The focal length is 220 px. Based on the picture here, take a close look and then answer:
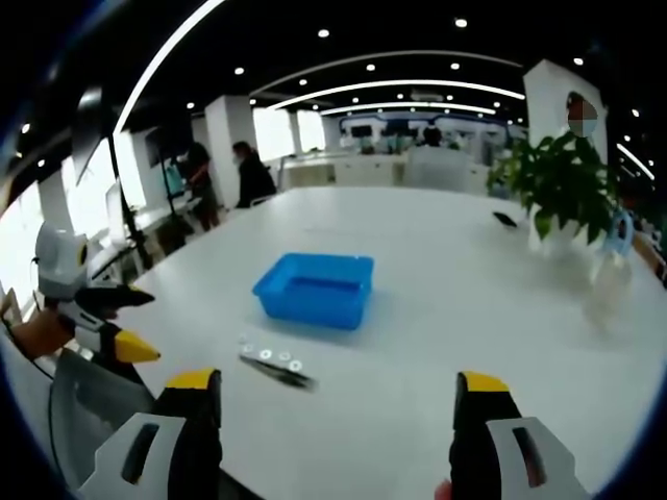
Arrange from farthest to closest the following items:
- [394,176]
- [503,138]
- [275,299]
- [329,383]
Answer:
[503,138] > [394,176] > [275,299] > [329,383]

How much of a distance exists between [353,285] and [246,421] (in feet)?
0.916

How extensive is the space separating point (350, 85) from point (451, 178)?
12.349ft

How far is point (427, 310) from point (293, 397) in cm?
23.3

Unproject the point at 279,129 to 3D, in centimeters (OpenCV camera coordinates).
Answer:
(-136.8, -325.9, 448.0)

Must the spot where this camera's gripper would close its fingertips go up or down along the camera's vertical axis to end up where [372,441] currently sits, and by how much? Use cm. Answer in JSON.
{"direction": "down", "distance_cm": 11.7}

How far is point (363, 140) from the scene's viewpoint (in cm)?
468.7

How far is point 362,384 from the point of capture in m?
0.233

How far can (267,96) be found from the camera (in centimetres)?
342.5

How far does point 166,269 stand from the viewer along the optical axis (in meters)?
0.563

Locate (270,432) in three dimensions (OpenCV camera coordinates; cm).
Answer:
(-7.3, 18.4, 18.3)

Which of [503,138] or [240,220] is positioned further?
[503,138]

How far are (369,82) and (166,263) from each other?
4799 millimetres

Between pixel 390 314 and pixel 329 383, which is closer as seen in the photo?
pixel 329 383

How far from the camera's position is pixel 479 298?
1.059 feet

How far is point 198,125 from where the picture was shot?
3044 millimetres

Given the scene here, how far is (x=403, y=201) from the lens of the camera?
2.654 feet

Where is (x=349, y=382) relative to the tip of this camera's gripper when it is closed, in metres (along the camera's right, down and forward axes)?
(0.011, 0.079, 0.111)

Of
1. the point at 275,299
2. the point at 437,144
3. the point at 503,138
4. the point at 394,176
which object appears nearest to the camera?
the point at 275,299

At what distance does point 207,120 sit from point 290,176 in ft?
6.710

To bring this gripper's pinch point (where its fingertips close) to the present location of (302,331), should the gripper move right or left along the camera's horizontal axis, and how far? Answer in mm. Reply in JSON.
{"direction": "left", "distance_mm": 55}

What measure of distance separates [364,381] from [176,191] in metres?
1.898

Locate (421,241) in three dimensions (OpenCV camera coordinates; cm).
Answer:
(21.1, -5.9, 51.9)

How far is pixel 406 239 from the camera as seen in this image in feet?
1.759

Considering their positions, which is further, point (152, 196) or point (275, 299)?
point (152, 196)

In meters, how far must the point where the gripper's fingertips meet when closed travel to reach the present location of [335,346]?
0.170

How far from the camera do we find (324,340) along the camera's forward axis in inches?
11.78
